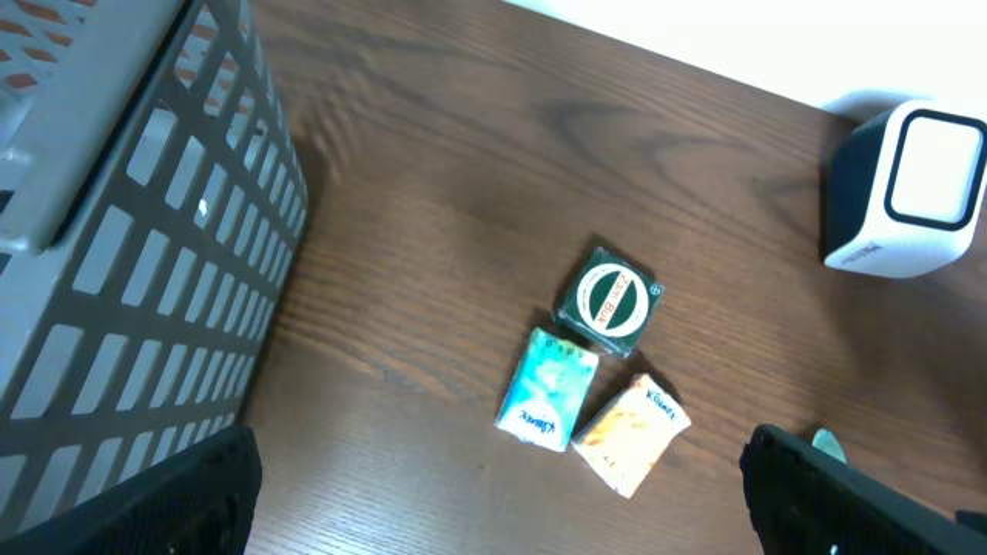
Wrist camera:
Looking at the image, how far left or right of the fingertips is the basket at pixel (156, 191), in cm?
Left 11.3 centimetres.
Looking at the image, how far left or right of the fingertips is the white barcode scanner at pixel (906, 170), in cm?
Right 30.6 centimetres.
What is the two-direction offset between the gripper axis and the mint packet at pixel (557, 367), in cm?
Right 4.3 centimetres, then down 14.1 centimetres.
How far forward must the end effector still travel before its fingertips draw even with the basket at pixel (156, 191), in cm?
9.0 centimetres.
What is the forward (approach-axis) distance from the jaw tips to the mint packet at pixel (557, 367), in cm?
22.0 centimetres.
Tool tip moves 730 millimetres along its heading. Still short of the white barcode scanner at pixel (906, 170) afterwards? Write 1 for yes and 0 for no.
0
